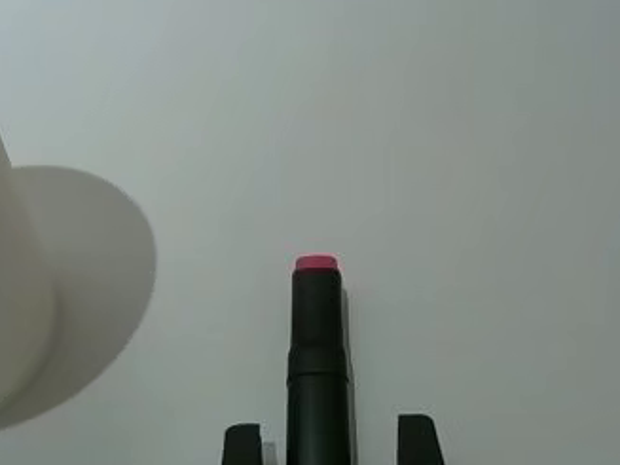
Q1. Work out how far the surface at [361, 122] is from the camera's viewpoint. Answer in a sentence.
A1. Its depth is about 254 mm.

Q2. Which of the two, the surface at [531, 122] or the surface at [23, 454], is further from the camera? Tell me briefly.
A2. the surface at [531, 122]

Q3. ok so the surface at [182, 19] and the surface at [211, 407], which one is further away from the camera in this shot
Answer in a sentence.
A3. The surface at [182, 19] is farther.

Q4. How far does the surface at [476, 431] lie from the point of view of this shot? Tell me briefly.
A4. About 186 mm.

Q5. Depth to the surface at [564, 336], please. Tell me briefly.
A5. Depth: 201 mm.

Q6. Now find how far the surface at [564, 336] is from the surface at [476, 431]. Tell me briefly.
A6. About 37 mm, straight-line.

